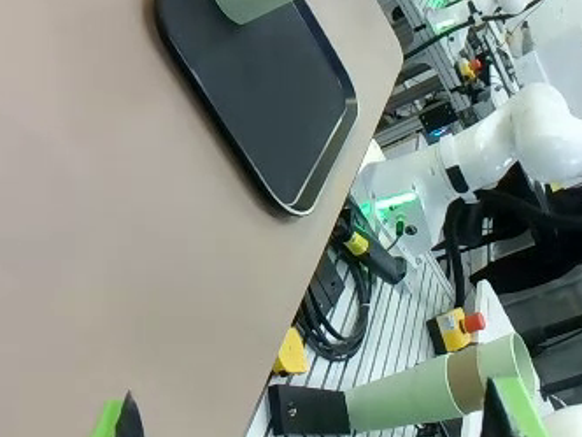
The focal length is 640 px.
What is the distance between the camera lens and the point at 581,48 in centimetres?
235.3

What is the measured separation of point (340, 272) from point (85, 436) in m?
0.66

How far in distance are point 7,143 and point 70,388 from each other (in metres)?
0.15

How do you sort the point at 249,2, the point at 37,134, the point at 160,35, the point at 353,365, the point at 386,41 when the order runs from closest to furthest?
1. the point at 37,134
2. the point at 160,35
3. the point at 249,2
4. the point at 353,365
5. the point at 386,41

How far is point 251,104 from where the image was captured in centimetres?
61.4

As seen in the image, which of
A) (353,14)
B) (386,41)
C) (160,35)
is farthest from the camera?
(386,41)

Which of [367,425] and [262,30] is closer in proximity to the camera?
[262,30]

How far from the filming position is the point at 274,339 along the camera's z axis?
1.684 feet

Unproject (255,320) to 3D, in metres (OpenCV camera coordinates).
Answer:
(-0.029, 0.081, 0.501)

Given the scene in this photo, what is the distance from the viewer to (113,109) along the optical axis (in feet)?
1.46

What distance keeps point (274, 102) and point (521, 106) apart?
0.53 metres

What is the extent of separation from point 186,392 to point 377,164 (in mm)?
819

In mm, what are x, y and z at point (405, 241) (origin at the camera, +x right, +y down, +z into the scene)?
(207, 42, 1137)

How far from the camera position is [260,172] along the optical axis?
0.56m

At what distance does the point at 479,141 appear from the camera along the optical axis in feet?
3.50

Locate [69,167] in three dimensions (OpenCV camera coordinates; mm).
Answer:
(-143, -31, 390)

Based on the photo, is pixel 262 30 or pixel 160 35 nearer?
pixel 160 35

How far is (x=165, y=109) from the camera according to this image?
498mm

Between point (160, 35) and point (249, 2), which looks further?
point (249, 2)

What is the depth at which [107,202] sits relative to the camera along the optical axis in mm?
411

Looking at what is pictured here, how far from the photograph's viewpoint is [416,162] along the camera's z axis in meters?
1.13

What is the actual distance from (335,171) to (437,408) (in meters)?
0.33

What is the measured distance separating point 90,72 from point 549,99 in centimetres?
79.4
